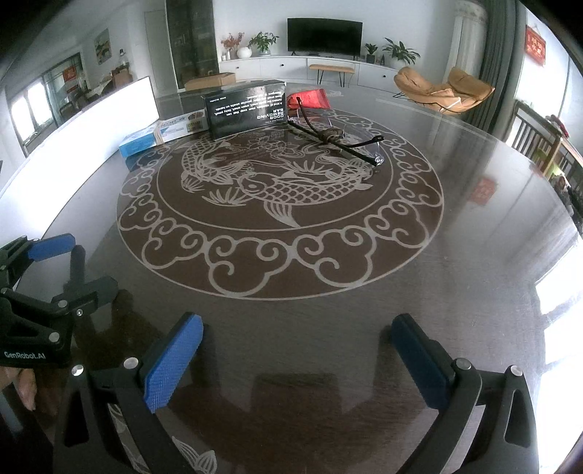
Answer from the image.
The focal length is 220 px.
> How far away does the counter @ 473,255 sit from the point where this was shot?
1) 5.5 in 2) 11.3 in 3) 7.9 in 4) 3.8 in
1) 5.5 in
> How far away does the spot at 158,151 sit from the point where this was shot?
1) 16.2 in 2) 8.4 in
2) 8.4 in
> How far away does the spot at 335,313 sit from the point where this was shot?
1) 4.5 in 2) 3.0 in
1) 4.5 in
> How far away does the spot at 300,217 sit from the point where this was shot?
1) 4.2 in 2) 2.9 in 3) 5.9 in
3) 5.9 in
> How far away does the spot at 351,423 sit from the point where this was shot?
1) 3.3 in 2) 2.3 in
1) 3.3 in
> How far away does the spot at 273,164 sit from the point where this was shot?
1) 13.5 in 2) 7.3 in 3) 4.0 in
2) 7.3 in
